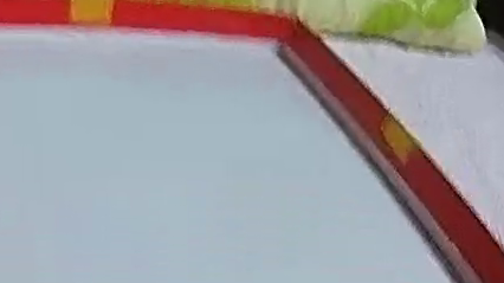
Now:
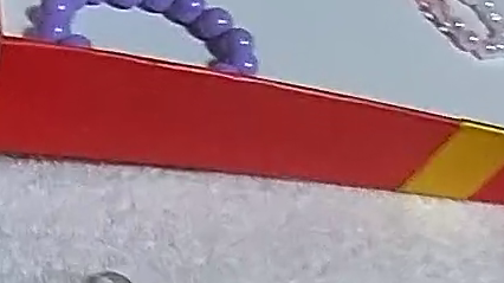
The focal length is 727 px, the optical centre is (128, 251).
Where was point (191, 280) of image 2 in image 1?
out of view
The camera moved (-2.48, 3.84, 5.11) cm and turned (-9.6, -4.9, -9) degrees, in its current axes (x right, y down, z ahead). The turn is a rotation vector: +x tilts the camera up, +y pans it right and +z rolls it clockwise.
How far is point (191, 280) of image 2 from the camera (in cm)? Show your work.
In image 1: out of view, so can't triangulate
Depth ≈ 15.8 cm
